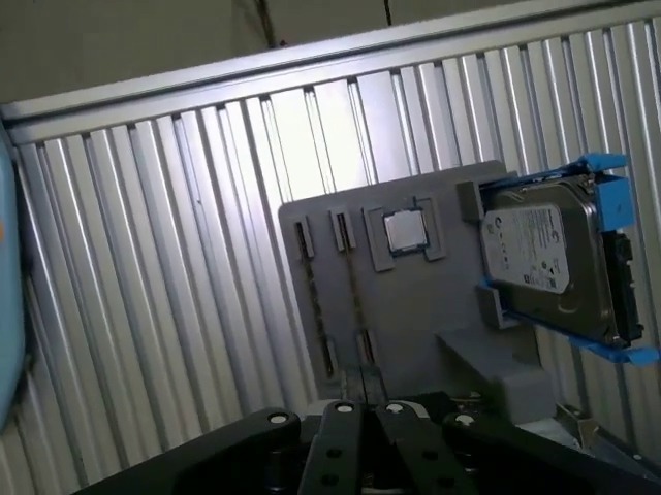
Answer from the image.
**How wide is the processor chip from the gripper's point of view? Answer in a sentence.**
In reality, the processor chip is 3.3 centimetres wide.

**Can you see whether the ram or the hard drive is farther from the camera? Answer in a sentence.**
In terms of distance to the camera, between the ram and the hard drive the larger belongs to the ram.

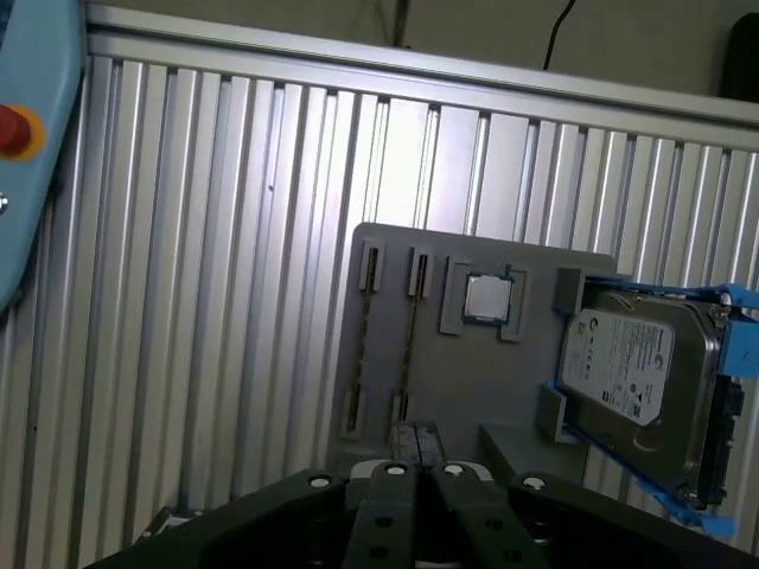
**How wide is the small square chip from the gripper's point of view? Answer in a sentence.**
In reality, the small square chip is 3.2 centimetres wide.

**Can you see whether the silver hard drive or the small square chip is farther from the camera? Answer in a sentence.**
In terms of distance to the camera, between the silver hard drive and the small square chip the larger belongs to the small square chip.

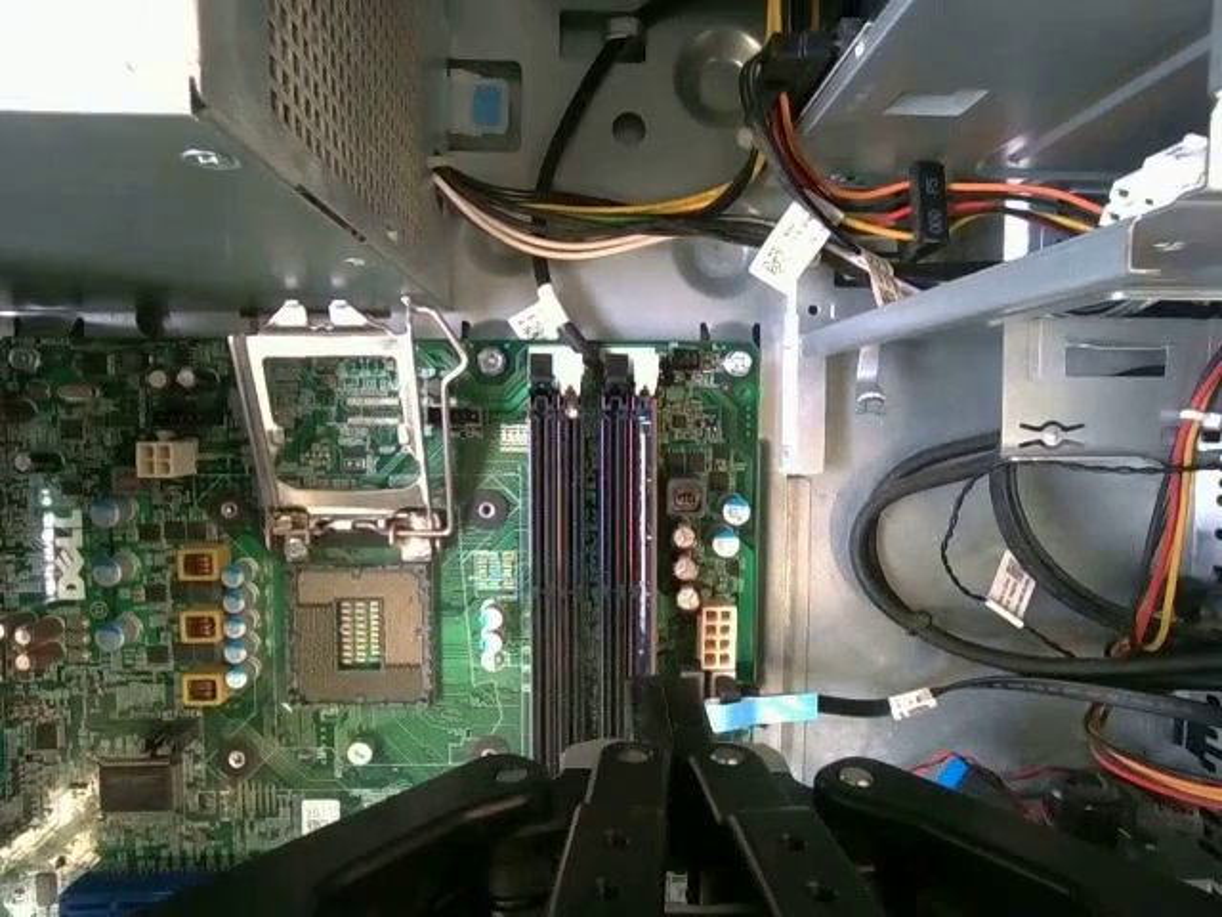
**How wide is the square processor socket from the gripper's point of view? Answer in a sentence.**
In reality, the square processor socket is 3.9 centimetres wide.

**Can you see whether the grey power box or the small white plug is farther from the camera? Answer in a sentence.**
In terms of distance to the camera, between the grey power box and the small white plug the larger belongs to the small white plug.

